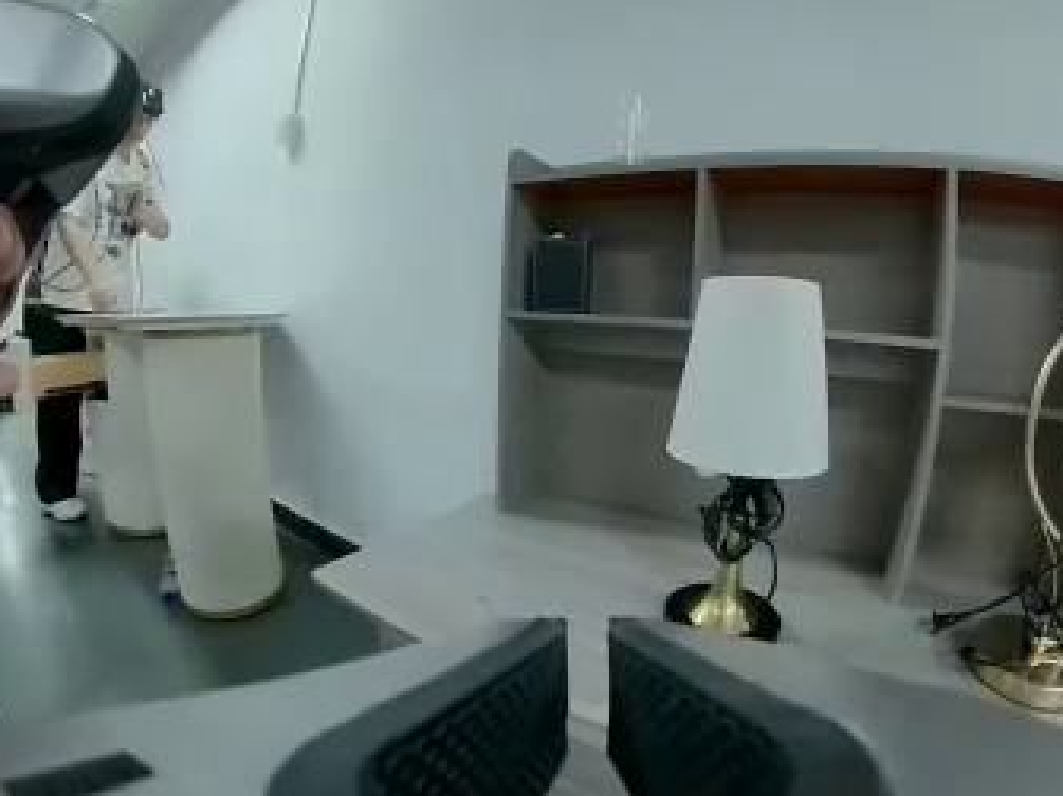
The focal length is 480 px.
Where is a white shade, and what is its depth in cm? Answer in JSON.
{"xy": [753, 385], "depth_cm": 37.9}
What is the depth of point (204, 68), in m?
1.589
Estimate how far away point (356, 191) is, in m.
1.102
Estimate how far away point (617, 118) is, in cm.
75.5
